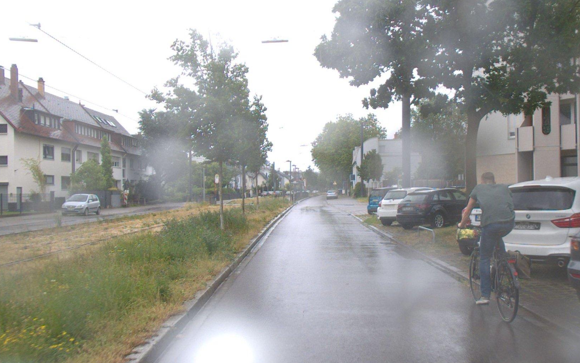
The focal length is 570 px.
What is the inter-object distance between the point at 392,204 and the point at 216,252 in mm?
13425

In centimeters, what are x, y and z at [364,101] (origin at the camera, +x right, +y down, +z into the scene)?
(274, -280, 2095)

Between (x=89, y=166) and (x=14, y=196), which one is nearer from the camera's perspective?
(x=14, y=196)

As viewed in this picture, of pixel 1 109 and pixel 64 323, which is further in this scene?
pixel 1 109

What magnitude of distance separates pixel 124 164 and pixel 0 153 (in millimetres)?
27523

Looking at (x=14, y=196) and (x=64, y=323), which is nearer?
(x=64, y=323)

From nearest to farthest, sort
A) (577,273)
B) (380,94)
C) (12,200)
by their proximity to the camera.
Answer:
(577,273) → (380,94) → (12,200)

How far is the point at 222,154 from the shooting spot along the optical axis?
17.4m

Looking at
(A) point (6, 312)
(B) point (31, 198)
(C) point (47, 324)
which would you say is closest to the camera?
(C) point (47, 324)

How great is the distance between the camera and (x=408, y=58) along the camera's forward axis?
1630cm

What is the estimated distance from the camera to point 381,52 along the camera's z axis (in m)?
14.1

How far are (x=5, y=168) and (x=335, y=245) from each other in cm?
4163

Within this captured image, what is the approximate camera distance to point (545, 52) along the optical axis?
16.0 m

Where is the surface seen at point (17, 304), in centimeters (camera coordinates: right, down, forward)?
(-267, 114, 574)

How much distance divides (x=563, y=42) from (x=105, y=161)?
51575mm

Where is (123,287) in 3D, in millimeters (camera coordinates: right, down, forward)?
(-1923, 1166, 6701)

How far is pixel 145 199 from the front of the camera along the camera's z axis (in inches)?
2694

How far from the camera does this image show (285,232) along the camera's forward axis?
825 inches

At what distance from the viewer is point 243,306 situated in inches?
294

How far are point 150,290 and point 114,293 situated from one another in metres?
0.75

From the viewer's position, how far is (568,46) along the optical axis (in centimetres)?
1405

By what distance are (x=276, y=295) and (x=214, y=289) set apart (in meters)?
0.95

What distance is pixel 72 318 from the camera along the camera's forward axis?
17.6 feet
